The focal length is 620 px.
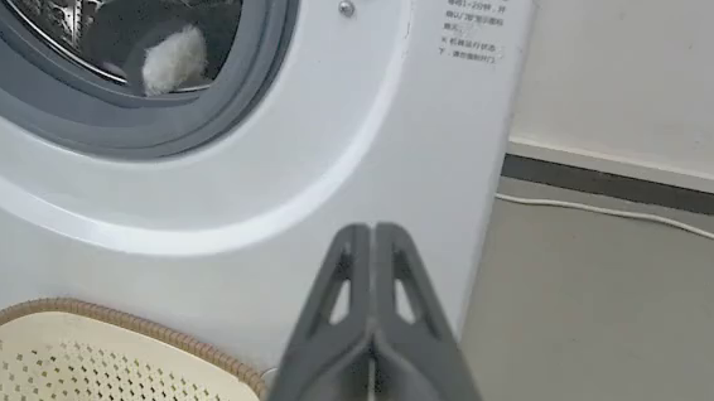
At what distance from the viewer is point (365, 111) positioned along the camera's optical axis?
14.69 inches

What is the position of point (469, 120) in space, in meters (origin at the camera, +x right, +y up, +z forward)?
(0.062, 0.044, 0.340)

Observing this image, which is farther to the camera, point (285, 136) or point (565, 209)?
point (565, 209)

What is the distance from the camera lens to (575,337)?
2.462 feet

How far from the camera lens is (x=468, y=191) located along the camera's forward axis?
1.207ft

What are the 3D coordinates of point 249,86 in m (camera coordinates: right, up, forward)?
(-0.069, 0.073, 0.393)

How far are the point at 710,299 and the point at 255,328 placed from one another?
62.0 centimetres

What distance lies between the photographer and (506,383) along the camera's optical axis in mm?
696

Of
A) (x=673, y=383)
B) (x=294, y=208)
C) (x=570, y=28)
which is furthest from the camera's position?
(x=570, y=28)

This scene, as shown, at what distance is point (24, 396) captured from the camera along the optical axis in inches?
23.22

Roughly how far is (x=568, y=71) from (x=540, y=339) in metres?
0.375

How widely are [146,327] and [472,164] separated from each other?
0.344 m

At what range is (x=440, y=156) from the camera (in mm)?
359

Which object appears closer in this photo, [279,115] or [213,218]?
[279,115]

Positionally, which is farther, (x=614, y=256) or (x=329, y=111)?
(x=614, y=256)

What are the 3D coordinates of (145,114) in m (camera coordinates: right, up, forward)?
(-0.168, 0.069, 0.489)

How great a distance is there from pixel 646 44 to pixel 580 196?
0.818 feet

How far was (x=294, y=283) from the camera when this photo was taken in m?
0.463

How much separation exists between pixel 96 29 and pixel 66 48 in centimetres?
4.5

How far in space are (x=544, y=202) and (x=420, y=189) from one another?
2.004ft

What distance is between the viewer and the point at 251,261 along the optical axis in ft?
1.510

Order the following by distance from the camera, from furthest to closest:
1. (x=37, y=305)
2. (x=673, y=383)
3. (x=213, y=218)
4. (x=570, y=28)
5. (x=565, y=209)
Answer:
1. (x=565, y=209)
2. (x=570, y=28)
3. (x=673, y=383)
4. (x=37, y=305)
5. (x=213, y=218)

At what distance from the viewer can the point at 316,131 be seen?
1.305ft
